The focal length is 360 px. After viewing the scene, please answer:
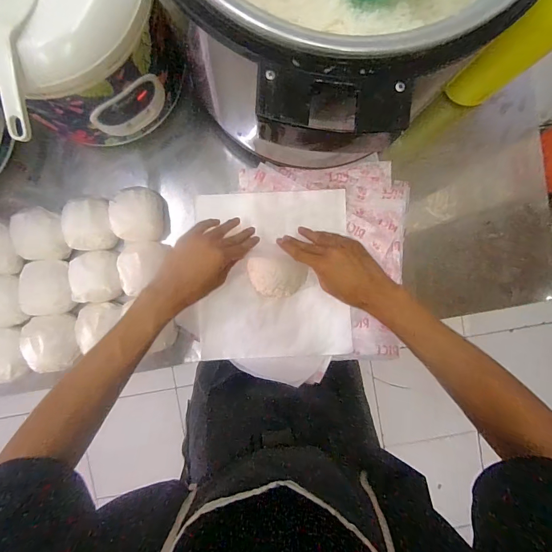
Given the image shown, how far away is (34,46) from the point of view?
35.7cm

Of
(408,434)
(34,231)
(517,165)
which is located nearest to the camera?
(34,231)

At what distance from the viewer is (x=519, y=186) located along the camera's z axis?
22.82 inches

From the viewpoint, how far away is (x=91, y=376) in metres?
0.381

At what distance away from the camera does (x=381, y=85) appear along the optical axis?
10.89 inches

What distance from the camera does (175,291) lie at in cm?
43.0

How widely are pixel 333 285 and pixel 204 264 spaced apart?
169 mm

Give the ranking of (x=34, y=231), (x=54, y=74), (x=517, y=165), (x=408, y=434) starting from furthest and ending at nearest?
(x=408, y=434), (x=517, y=165), (x=34, y=231), (x=54, y=74)

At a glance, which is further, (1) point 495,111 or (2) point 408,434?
(2) point 408,434

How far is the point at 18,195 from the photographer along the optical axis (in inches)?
22.94

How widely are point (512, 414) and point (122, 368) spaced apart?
418 mm

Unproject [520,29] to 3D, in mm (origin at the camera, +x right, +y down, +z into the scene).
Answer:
(301, -303, 438)

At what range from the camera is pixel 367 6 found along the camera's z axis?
357mm

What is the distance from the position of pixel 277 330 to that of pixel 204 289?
0.180 metres

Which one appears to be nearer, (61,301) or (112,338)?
(112,338)

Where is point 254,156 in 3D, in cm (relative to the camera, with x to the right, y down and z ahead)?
(-3.4, -18.9, 56.2)

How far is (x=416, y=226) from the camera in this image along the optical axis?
58.2cm

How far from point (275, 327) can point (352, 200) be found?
0.243m

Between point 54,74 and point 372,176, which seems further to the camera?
point 372,176

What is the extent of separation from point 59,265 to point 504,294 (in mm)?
715

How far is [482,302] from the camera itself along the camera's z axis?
598 mm

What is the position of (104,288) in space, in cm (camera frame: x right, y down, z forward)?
(-26.0, 1.9, 54.0)

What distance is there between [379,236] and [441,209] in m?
0.115
